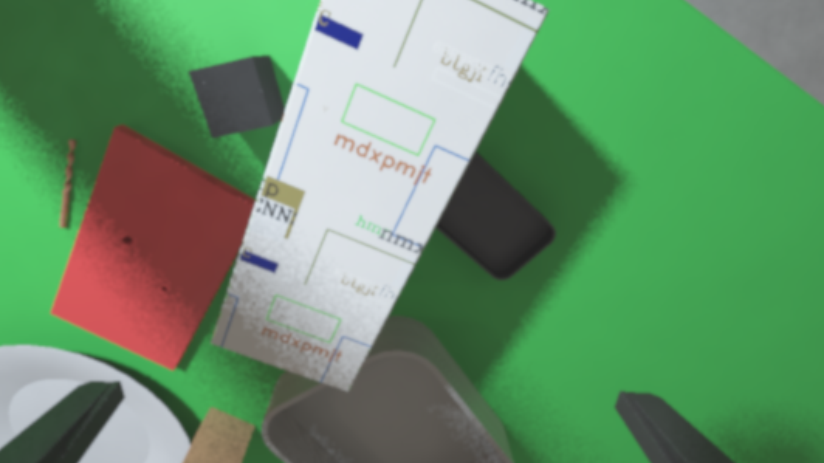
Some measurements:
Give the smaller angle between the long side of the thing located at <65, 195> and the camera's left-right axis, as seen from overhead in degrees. 65
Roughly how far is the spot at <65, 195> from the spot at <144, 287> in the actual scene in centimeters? 7.3
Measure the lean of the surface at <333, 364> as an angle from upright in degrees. 90
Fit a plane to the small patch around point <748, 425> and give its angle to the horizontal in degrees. 0
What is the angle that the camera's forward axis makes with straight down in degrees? 23
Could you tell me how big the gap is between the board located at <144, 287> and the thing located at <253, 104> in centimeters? 3.3
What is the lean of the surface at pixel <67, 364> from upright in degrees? 71
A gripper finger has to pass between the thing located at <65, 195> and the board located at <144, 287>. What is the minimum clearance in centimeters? 1.1
